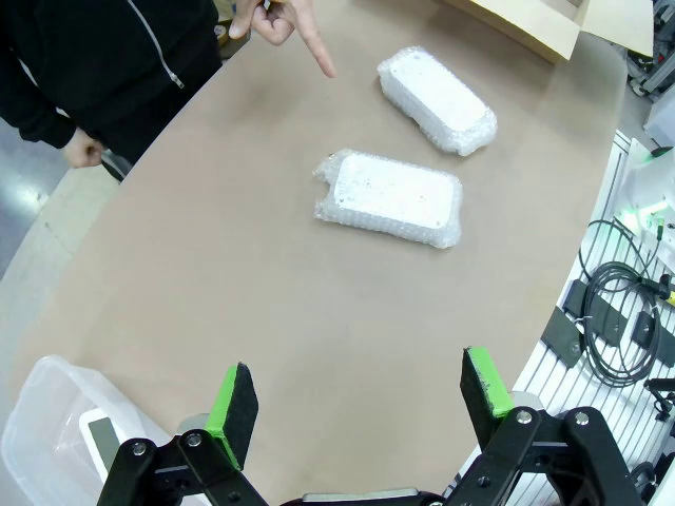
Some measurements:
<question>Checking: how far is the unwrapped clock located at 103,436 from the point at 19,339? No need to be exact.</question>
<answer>59 inches.</answer>
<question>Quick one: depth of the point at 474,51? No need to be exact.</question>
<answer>21 inches.</answer>
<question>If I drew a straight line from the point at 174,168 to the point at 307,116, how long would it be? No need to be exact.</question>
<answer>8 inches.</answer>
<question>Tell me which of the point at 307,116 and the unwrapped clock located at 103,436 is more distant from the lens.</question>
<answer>The point at 307,116.</answer>
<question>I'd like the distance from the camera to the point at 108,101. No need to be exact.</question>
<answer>20 inches.</answer>
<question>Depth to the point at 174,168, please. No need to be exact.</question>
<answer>19 inches.</answer>
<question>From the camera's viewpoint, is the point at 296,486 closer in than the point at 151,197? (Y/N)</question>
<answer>Y.</answer>
